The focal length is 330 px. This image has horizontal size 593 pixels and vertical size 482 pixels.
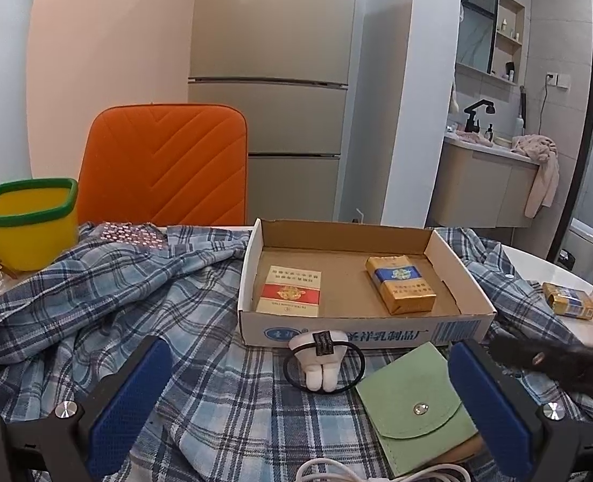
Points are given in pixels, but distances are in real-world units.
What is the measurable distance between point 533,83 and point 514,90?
15.2cm

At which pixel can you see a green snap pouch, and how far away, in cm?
(410,406), 20.0 cm

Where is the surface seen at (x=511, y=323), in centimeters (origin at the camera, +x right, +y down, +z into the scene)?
(23.4, 9.1, 29.8)

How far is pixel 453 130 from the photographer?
1613 mm

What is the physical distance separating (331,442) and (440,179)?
1.47 metres

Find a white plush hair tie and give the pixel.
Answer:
(322, 360)

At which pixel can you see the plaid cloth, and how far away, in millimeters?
[93,314], 241 millimeters

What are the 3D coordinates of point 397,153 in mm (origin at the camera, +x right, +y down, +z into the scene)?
(396, -347, 1233)

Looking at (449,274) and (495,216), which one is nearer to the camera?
(449,274)

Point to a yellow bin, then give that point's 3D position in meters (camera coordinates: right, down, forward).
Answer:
(29, 222), at (-0.305, -0.021, 0.286)

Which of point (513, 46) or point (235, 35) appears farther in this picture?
point (513, 46)

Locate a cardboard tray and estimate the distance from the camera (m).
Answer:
(352, 330), 0.267 m

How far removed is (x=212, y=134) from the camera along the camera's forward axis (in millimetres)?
527

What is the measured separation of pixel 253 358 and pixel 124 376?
0.20 meters

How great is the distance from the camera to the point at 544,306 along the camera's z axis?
0.32 metres

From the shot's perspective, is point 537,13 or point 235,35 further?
point 537,13

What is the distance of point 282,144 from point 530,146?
1.36 metres

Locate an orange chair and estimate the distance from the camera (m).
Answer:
(166, 171), 0.548 m

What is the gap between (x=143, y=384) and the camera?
0.283ft

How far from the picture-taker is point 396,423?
0.19m

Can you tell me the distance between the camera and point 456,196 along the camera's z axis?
1383mm

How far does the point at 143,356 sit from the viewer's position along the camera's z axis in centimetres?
9.1

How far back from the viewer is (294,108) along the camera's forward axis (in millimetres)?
1002
